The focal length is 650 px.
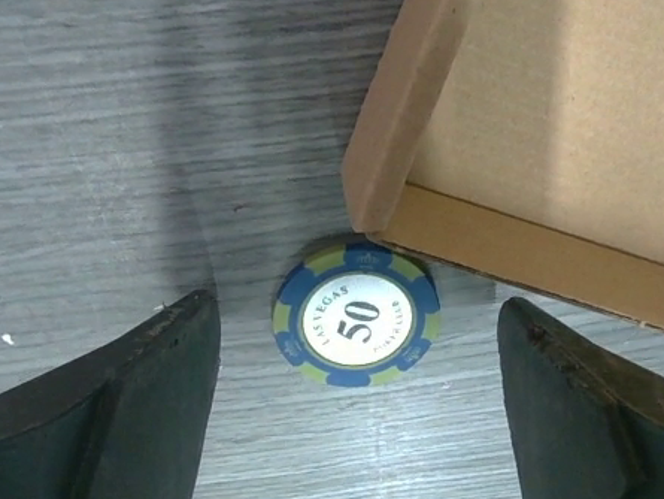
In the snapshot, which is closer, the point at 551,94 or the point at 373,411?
the point at 551,94

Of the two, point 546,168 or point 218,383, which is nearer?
point 546,168

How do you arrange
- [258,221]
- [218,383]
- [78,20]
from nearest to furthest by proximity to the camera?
1. [78,20]
2. [258,221]
3. [218,383]

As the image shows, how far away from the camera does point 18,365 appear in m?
0.158

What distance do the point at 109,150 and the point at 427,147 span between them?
66 millimetres

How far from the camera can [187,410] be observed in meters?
0.122

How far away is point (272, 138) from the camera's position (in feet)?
0.439

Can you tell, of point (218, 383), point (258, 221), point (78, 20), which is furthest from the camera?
point (218, 383)

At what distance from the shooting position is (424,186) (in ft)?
0.461

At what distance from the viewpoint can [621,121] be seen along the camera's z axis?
135mm

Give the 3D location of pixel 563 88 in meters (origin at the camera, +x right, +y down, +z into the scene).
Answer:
(0.048, -0.033, 0.131)

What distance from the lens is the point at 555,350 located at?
104 millimetres

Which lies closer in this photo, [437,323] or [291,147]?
[291,147]

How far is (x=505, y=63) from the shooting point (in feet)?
0.419

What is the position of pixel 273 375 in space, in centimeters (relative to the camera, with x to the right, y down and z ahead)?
(-1.4, 3.2, 16.4)

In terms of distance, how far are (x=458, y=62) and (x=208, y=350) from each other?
0.257 ft

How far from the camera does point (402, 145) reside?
10.6cm

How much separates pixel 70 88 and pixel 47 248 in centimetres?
3.7

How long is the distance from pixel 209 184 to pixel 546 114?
2.88 inches

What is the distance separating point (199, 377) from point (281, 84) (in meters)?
0.060

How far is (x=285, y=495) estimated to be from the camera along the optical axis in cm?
18.6

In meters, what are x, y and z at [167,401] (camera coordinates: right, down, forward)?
(-0.027, 0.025, 0.110)

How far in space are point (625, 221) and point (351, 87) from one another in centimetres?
7.2
